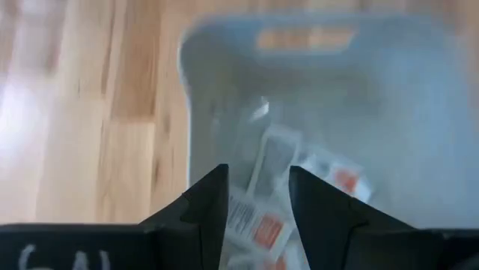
Question: Looking at the wrist camera feed, what's the up/down separation between the orange-printed packet at (258,229) and the gripper's pointing line (centimeters)? Reply in plain English.
Answer: Target offset 6.7 cm down.

Question: Looking at this photo, what's the depth of the orange-printed packet at (258,229) (centimeters)? Reply in plain English.
Answer: 17.4 cm or so.

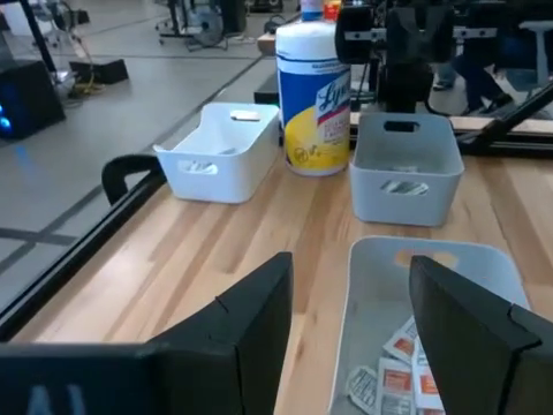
Question: Looking at the wrist camera feed, what's the up/down separation between the small white packet at (393,379) and the gripper's pointing line (centimeters)? Reply in plain English.
Answer: Target offset 18.0 cm down.

Question: Looking at this photo, what's the depth of the small white packet at (393,379) (centimeters)? Reply in plain English.
Answer: 30.7 cm or so.

